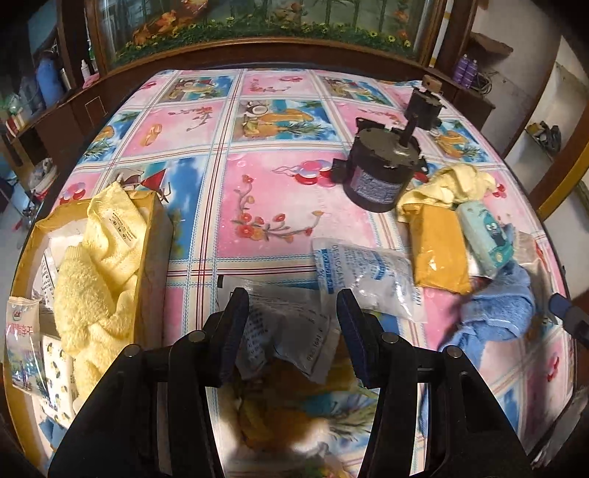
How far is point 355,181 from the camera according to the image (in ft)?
0.584

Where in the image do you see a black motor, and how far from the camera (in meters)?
[379,172], 0.155 meters

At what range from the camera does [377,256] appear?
0.469 feet

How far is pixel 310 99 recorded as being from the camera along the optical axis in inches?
12.16

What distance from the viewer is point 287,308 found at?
0.124m

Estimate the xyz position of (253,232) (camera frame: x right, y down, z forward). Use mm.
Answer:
(-30, -6, 173)

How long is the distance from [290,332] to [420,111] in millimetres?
375

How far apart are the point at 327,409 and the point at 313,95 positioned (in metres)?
0.404

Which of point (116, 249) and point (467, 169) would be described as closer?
point (116, 249)

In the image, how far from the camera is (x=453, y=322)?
5.58 inches

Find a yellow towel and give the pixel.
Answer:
(98, 272)

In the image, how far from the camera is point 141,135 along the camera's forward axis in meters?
0.238

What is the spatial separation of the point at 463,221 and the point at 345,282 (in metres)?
0.143

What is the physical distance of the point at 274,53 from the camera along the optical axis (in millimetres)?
819

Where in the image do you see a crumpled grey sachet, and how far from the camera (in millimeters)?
(291, 338), 115 millimeters

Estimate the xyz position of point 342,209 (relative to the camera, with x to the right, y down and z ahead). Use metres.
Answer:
(0.044, -0.027, 0.191)

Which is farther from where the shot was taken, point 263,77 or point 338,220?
point 263,77

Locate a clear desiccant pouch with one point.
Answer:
(364, 279)

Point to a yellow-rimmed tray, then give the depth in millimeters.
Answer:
[151, 257], 122 millimeters

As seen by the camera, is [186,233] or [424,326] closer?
[424,326]

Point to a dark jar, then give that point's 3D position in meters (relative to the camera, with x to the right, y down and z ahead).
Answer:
(423,102), at (0.210, -0.220, 0.268)

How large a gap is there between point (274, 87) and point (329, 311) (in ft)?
1.214

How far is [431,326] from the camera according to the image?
0.140 meters
